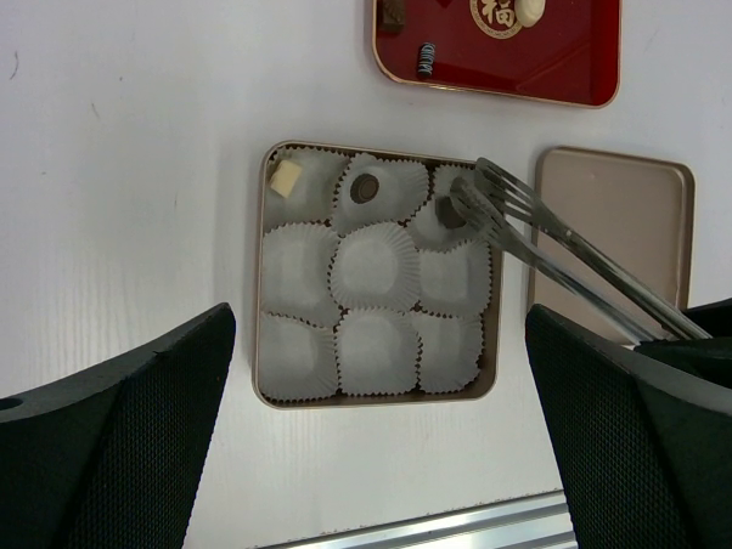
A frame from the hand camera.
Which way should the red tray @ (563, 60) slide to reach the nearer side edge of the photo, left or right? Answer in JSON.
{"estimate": "right"}
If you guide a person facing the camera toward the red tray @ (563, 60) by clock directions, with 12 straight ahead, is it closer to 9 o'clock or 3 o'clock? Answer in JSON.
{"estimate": "9 o'clock"}
